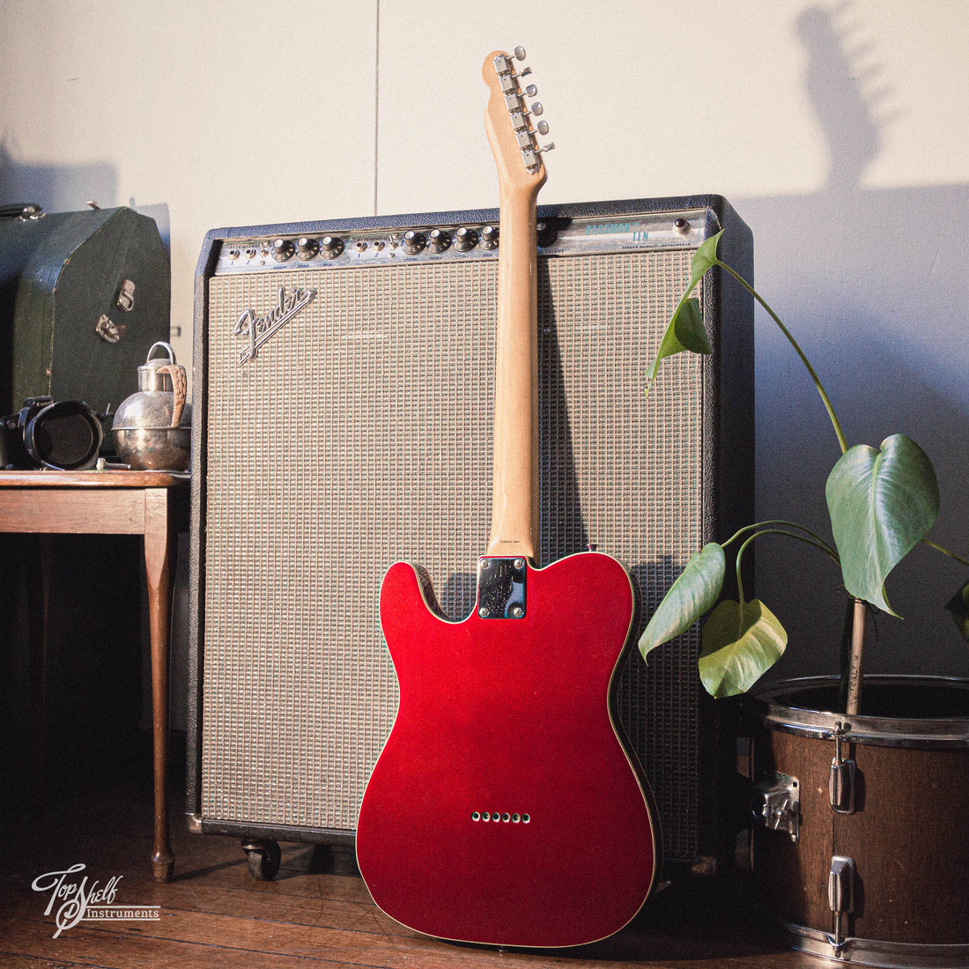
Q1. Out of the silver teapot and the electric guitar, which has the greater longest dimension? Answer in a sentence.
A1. Of the silver teapot and the electric guitar, the bigger one in real life is the electric guitar.

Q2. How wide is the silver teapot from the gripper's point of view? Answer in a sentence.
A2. In reality, the silver teapot is 0.1 metres wide.

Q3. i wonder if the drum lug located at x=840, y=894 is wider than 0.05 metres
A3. nope

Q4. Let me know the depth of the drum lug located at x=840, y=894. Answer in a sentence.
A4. The drum lug located at x=840, y=894 sits 1.5 metres from the camera.

